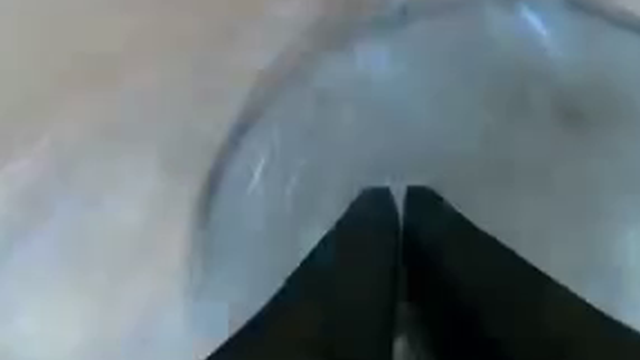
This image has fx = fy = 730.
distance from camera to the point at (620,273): 22 centimetres
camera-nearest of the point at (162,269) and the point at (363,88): the point at (363,88)
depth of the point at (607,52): 20 centimetres
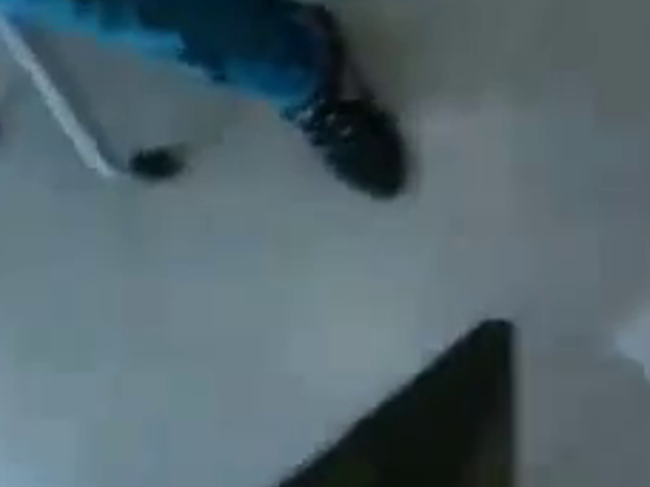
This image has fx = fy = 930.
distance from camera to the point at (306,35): 113 centimetres
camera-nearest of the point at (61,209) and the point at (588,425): the point at (588,425)
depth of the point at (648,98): 101 centimetres
